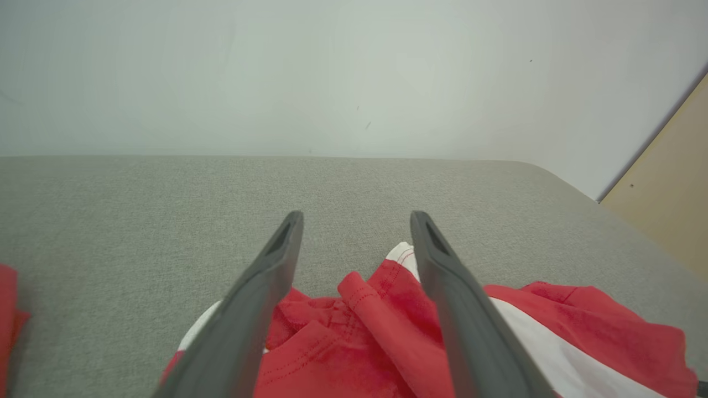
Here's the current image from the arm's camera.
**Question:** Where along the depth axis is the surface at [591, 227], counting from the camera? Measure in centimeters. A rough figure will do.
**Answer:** Its depth is about 40 centimeters.

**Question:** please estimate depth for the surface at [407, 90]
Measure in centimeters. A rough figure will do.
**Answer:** Maybe 56 centimeters.

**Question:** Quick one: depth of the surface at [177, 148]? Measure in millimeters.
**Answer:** Estimated at 468 millimeters.

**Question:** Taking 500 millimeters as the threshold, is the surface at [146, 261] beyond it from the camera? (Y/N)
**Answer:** N.

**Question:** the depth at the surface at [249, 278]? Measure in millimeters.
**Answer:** Maybe 75 millimeters.

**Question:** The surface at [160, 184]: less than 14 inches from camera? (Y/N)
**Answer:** Y.

